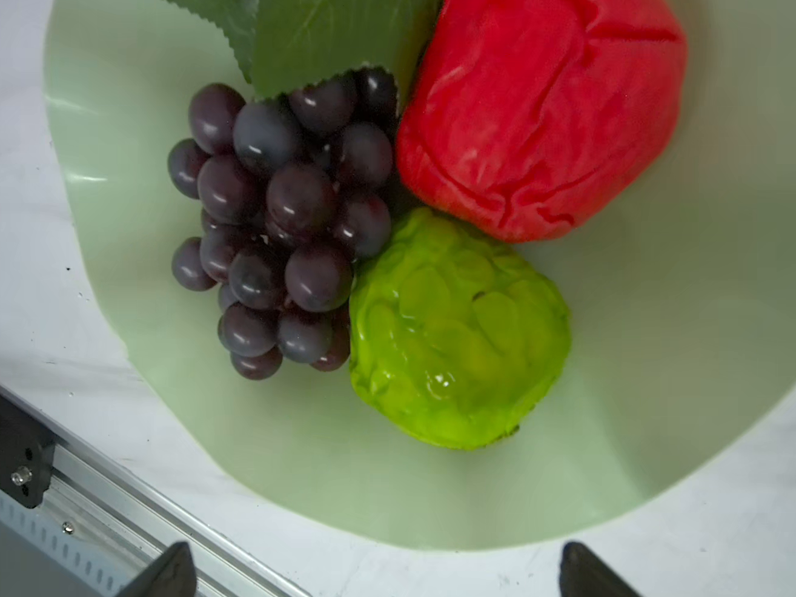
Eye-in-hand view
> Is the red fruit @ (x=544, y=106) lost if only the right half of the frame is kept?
no
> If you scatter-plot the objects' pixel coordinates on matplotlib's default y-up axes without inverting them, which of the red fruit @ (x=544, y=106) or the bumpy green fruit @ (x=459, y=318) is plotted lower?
the red fruit
